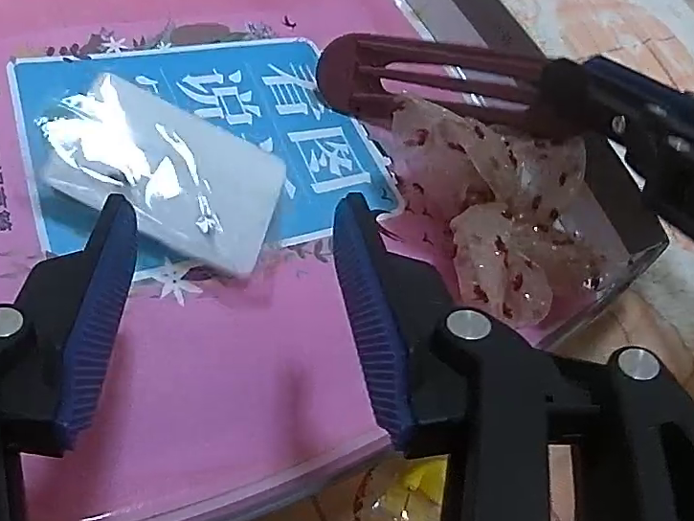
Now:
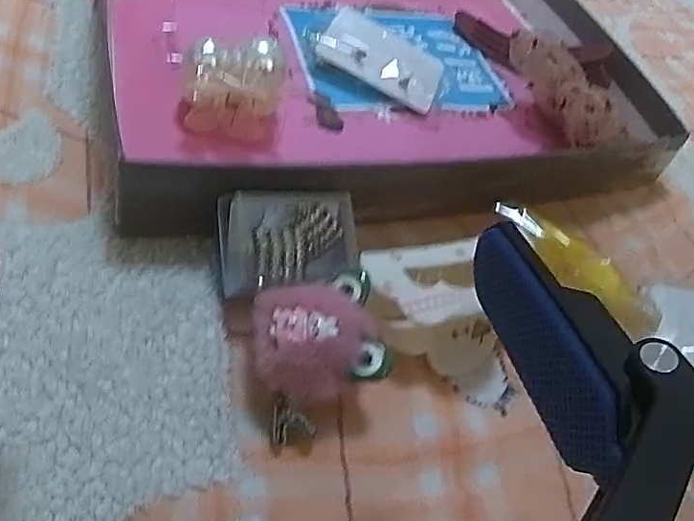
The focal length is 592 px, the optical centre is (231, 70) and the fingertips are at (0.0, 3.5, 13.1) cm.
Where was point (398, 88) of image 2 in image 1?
[198, 238]
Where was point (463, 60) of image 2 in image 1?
[322, 130]
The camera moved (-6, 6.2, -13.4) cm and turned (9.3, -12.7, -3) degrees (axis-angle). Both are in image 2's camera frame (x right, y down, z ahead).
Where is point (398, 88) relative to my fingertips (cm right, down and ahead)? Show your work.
In image 1: (198, 238)
Lens distortion: small
Without the rotation = (198, 238) rotated by (-9.3, 12.7, 3) degrees = (320, 352)
Shift in y = 352 - 88 = 264 px
Pixels from centre = 352 - 70 = 282 px
Depth = (focal length · move down - pixels from centre · move ahead) / shift = (592 · 6.2 - 282 · (-13.4)) / 264 = (3670.4 - (-3778.8)) / 264 = 7449.2 / 264 = 28.2 cm
Right of the camera ≈ 8.2 cm
Down from the camera ≈ 0.9 cm
From the fingertips = (right, down, depth) - fingertips = (8.2, 0.9, 28.2) - (0.0, 3.5, 13.1) = (8.2, -2.6, 15.1) cm
Between the fingers? no
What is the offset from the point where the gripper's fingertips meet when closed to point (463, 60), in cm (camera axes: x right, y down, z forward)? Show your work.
In image 1: (322, 130)
Lens distortion: small
Without the rotation = (322, 130) rotated by (-9.3, 12.7, 3) degrees = (463, 246)
Shift in y = 246 - 60 = 186 px
Pixels from centre = 246 - 70 = 176 px
Depth = (focal length · move down - pixels from centre · move ahead) / shift = (592 · 6.2 - 176 · (-13.4)) / 186 = (3670.4 - (-2358.4)) / 186 = 6028.8 / 186 = 32.4 cm
Right of the camera ≈ 13.4 cm
Down from the camera ≈ -0.5 cm
From the fingertips = (right, down, depth) - fingertips = (13.4, -0.5, 32.4) - (0.0, 3.5, 13.1) = (13.4, -4.0, 19.3) cm
Between the fingers? no
